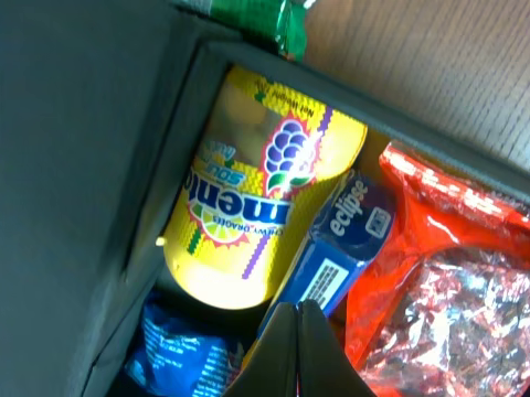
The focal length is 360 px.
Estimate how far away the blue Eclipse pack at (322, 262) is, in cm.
12.8
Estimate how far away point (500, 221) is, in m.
0.14
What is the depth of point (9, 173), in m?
0.12
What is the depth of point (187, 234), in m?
0.14
